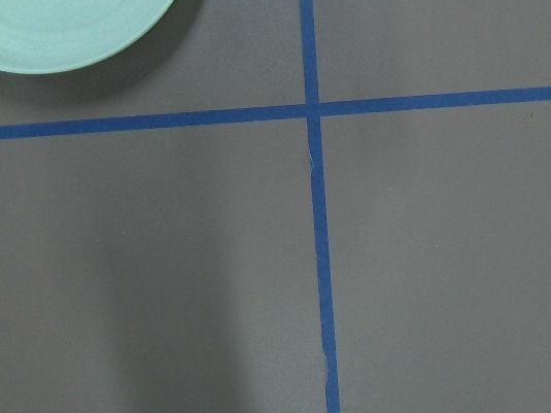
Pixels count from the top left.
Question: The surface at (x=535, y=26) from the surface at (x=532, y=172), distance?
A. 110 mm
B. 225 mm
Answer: A

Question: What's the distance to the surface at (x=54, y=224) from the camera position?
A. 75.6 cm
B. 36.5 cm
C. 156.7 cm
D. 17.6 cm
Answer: B

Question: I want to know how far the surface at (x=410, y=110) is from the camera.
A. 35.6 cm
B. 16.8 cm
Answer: A

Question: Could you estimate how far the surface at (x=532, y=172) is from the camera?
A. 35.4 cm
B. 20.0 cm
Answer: A

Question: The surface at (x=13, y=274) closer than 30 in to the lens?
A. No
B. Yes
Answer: B

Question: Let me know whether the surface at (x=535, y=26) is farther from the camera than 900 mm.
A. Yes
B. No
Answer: B

